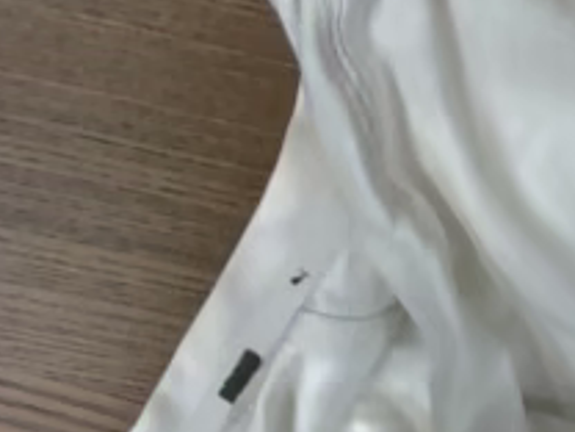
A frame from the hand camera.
The camera is separated from the surface at column 81, row 303 by 21.2 centimeters.
The camera is separated from the surface at column 92, row 339 by 21.4 centimeters.
The camera is separated from the surface at column 429, row 253 by 16.8 centimeters.
The camera is separated from the surface at column 557, row 416 by 18.9 centimeters.
The camera is separated from the surface at column 534, row 170 by 16.9 centimeters.
